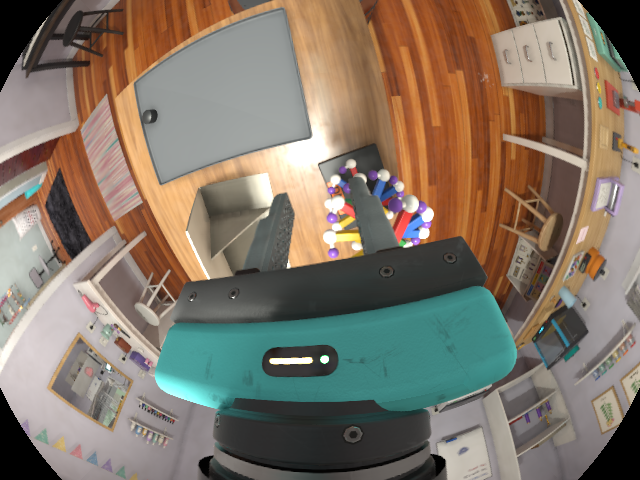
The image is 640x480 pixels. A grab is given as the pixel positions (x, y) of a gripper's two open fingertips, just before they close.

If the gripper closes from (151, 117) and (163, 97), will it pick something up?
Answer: No

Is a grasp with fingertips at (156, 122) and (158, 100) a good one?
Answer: No

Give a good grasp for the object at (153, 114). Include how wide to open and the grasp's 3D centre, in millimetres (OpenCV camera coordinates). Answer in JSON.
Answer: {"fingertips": [[151, 126], [152, 105]], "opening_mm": 58, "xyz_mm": [-424, -313, 351]}

